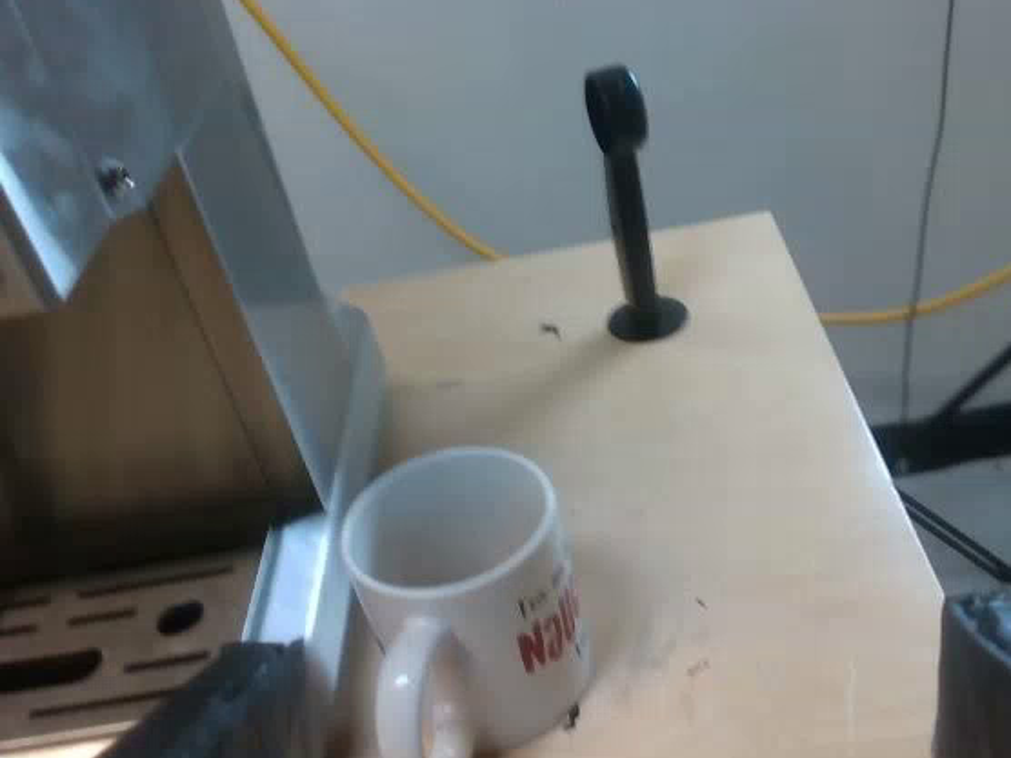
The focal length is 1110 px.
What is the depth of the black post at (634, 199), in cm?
63.9
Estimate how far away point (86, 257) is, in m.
0.332
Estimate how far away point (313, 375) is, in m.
0.524
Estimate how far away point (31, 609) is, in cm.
47.1
